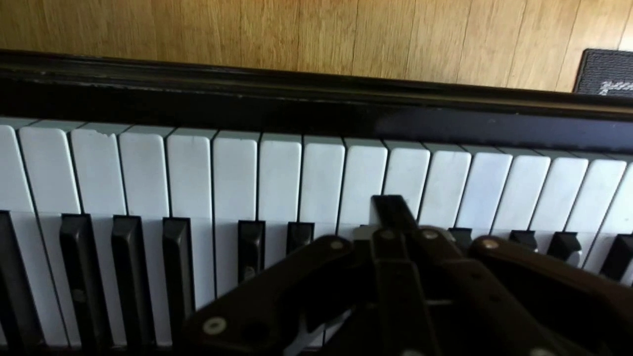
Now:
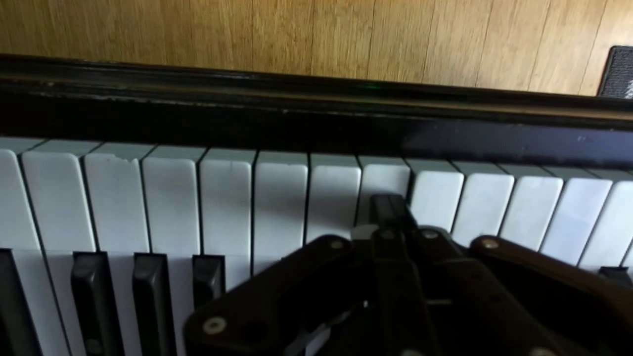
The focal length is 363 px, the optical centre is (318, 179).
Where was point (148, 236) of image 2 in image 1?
[125, 201]
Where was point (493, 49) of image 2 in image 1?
[472, 51]
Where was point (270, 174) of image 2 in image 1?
[228, 147]
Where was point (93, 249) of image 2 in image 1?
[78, 211]
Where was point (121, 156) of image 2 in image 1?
[102, 132]
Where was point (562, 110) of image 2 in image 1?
[482, 99]
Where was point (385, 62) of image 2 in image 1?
[369, 63]
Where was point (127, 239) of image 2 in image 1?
[108, 203]
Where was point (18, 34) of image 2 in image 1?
[13, 35]
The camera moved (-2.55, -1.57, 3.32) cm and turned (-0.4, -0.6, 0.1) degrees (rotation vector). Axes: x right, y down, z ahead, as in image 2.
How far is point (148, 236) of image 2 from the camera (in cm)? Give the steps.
Same point in image 1: (125, 201)
Lens distortion: small
With the camera's turn undone = (125, 201) rotated by (0.4, 0.6, -0.1) degrees = (130, 199)
Disparity in y = 199 - 236 = -37 px
Pixels from centre = 199 - 179 = 20 px
Depth = (focal length × move down - pixels from centre × move ahead) / disparity = (363 × (-1.57) - 20 × 3.32) / (-37) = (-569.91 - 66.4) / (-37) = -636.31 / (-37) = 17.2 cm
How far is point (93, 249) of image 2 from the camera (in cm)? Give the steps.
Same point in image 1: (78, 211)
Lens distortion: small
With the camera's turn undone = (78, 211) rotated by (0.4, 0.6, -0.1) degrees = (84, 209)
Disparity in y = 209 - 249 = -40 px
Pixels from centre = 209 - 179 = 30 px
Depth = (focal length × move down - pixels from centre × move ahead) / disparity = (363 × (-1.57) - 30 × 3.32) / (-40) = (-569.91 - 99.6) / (-40) = -669.51 / (-40) = 16.7 cm
